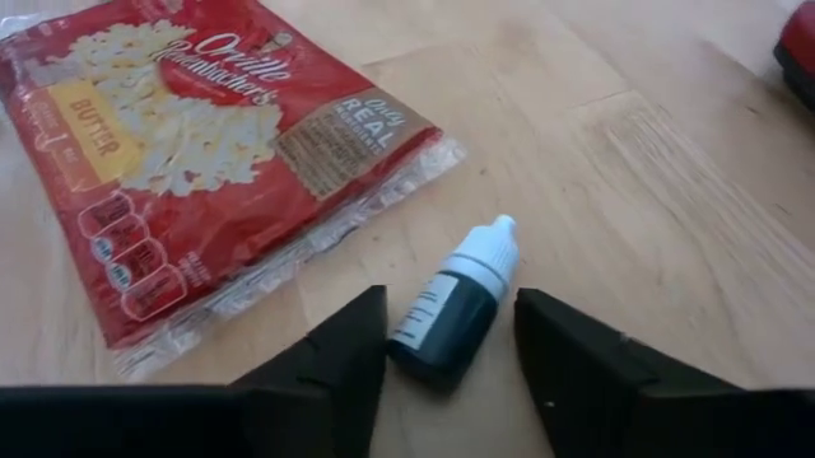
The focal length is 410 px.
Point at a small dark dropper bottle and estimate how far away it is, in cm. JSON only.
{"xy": [456, 305], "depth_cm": 9.9}
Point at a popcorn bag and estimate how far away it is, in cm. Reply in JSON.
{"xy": [191, 153], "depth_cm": 12.6}
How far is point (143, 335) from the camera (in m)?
0.101
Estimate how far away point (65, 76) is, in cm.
14.8
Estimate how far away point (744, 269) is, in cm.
11.7
